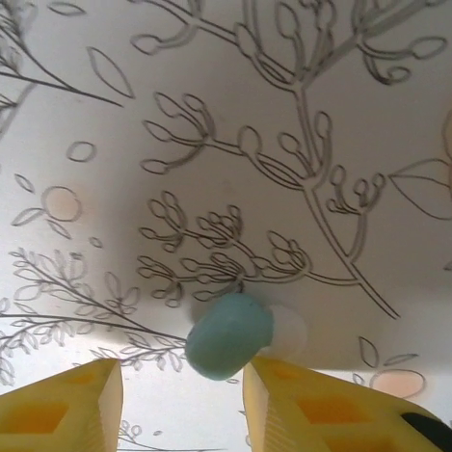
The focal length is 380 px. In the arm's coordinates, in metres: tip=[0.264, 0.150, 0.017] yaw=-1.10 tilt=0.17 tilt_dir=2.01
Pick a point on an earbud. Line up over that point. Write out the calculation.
Earbud: at (231, 332)
Where the gripper would land: (187, 352)
Gap right in the image ≈ 0.011 m
Gap up in the image ≈ 0.015 m
Image right, in the arm's axes = (cos(yaw), sin(yaw)) = (cos(-1.10), sin(-1.10)) = (0.454, -0.891)
Image up, in the arm's axes = (-sin(yaw), cos(yaw)) = (0.891, 0.454)
Move = gap right × image right + gap up × image up = 0.011 × (0.454, -0.891) + 0.015 × (0.891, 0.454) = (0.018, -0.003) m
Target = tip + move = (0.264, 0.150) + (0.018, -0.003) = (0.282, 0.147) m
Distance to move = √(0.018² + (-0.003)²) = 0.018 m
Already lined up (within 0.02 m)? 0.018 < 0.02, so yes
